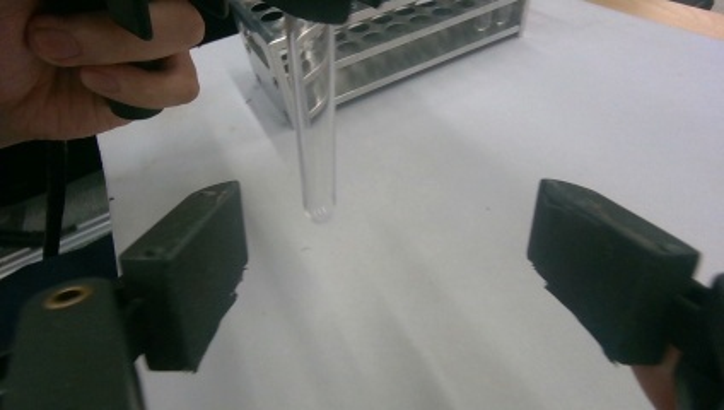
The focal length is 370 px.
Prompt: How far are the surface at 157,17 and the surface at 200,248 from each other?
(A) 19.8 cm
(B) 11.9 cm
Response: (B) 11.9 cm

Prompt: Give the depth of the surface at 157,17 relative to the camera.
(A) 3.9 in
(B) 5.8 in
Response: (B) 5.8 in

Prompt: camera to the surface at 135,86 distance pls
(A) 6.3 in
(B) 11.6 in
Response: (A) 6.3 in

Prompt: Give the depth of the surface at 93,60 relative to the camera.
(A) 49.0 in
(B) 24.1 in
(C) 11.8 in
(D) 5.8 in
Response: (D) 5.8 in

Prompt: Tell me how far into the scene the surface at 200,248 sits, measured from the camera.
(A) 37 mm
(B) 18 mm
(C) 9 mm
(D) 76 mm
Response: (D) 76 mm

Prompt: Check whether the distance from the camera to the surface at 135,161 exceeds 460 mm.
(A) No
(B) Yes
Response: (A) No

